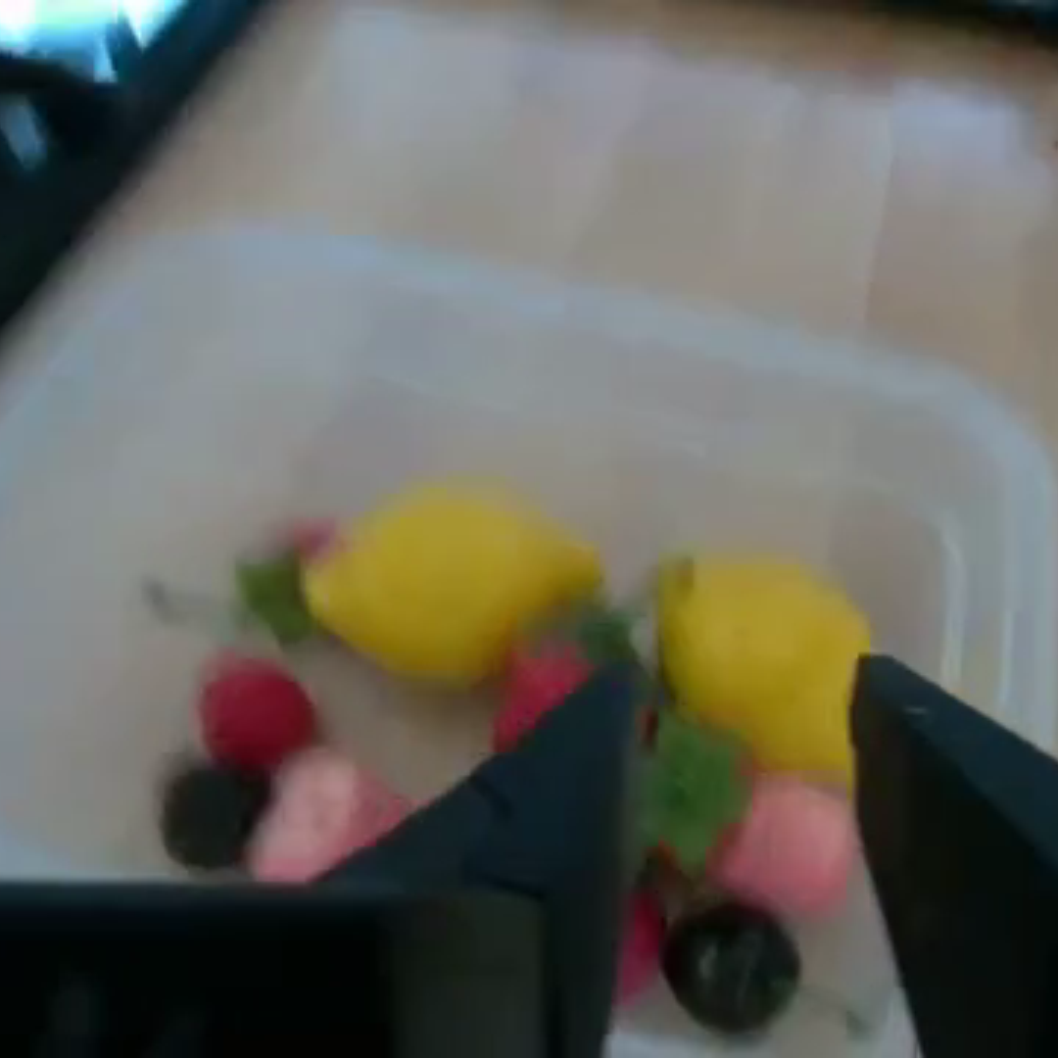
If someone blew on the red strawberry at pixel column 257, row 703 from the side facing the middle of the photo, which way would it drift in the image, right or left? left
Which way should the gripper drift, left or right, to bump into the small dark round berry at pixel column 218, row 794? left
